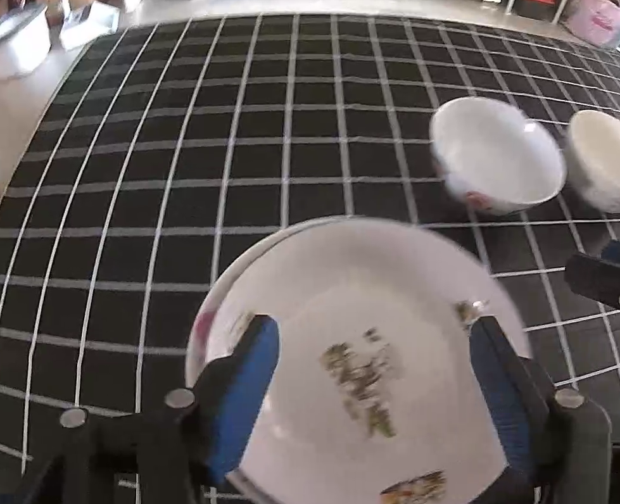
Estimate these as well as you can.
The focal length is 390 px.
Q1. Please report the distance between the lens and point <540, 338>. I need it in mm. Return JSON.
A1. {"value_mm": 247}

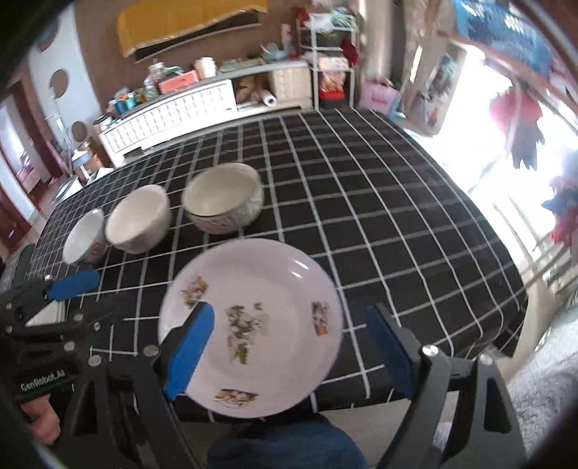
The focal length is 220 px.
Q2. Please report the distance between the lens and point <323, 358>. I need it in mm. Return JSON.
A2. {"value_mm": 168}

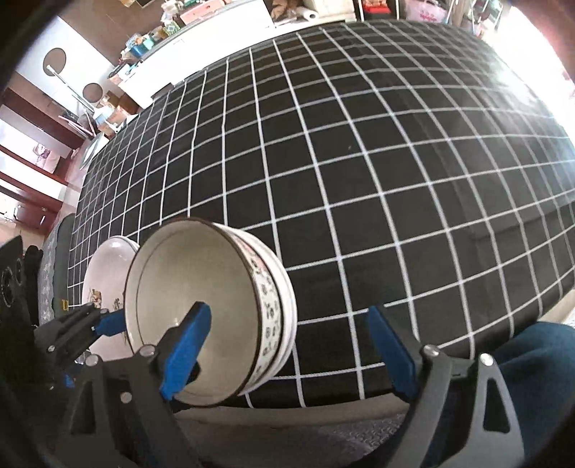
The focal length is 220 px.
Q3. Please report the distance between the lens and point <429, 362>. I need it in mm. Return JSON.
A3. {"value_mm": 58}

